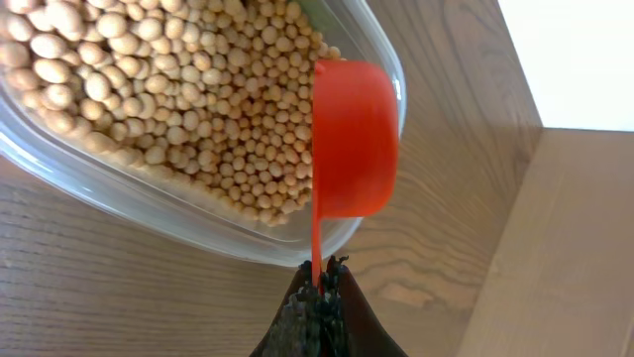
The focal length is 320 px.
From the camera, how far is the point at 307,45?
0.485ft

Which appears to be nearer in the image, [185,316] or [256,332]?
[185,316]

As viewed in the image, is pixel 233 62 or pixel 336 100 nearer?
pixel 336 100

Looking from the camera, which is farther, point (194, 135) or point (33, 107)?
point (194, 135)

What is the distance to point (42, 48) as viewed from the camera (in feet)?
0.28

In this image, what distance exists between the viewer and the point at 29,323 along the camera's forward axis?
5.82 inches

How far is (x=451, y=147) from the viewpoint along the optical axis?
0.37m

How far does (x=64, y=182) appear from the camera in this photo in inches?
3.57

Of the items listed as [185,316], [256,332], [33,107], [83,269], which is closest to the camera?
[33,107]

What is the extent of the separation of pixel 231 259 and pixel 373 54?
15.1cm

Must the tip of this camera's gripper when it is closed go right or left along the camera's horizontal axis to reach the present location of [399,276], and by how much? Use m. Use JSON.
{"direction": "right", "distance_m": 0.094}

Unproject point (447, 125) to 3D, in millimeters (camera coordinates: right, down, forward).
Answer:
(147, -57, 353)

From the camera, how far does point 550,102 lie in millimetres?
485

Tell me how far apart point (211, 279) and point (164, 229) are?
0.327ft

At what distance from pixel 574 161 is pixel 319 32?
547mm

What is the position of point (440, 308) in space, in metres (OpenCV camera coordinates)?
(0.172, 0.179, 0.435)

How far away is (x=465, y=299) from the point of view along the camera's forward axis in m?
0.49

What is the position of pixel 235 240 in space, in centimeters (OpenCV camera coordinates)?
(-3.3, 2.6, 13.3)

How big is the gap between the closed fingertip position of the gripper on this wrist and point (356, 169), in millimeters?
40

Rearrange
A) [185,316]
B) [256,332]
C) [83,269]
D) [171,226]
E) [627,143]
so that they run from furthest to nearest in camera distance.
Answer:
[627,143]
[256,332]
[185,316]
[83,269]
[171,226]

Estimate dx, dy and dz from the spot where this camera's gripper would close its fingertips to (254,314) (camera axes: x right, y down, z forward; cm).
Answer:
(-4.3, 6.4, 13.6)

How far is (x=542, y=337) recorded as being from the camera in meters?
0.46

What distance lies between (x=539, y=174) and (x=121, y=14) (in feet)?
2.02

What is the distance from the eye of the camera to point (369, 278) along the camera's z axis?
314mm

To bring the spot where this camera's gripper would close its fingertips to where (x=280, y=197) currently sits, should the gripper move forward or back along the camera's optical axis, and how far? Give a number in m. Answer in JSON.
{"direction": "forward", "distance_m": 0.068}

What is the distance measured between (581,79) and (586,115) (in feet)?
0.30

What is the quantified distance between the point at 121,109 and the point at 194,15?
42mm
